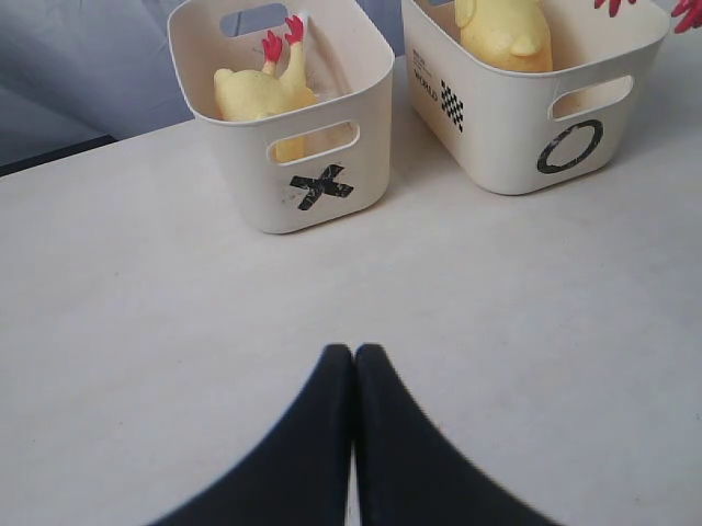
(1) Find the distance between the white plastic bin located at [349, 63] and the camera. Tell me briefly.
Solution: Somewhere near 58.2 centimetres.
